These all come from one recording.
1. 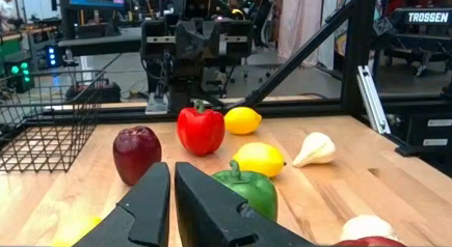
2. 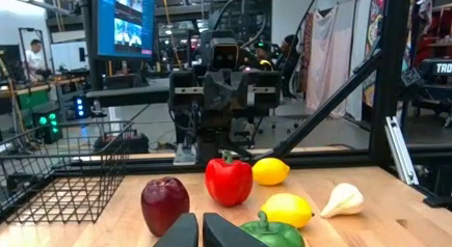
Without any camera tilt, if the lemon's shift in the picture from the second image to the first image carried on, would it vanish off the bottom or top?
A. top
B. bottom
A
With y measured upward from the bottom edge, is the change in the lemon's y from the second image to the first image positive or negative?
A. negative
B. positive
B
